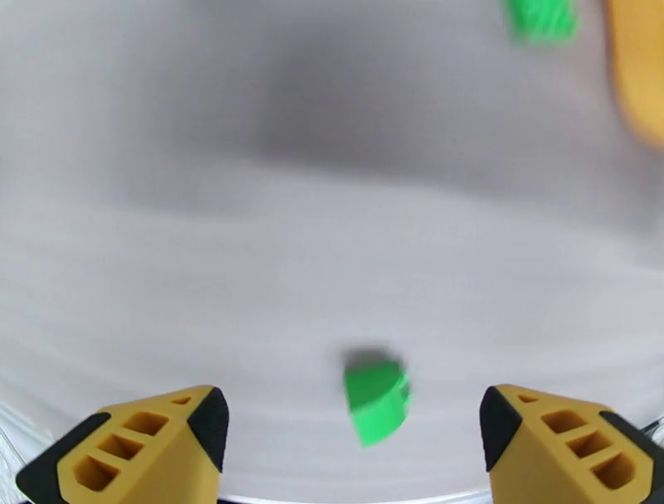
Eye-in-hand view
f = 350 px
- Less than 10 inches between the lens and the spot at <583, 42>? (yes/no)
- yes
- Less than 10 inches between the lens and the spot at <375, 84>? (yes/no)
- yes
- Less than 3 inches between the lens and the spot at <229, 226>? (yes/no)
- no
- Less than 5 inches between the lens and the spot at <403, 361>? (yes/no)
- no
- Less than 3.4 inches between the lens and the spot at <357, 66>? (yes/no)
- no
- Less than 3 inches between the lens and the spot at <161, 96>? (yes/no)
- no
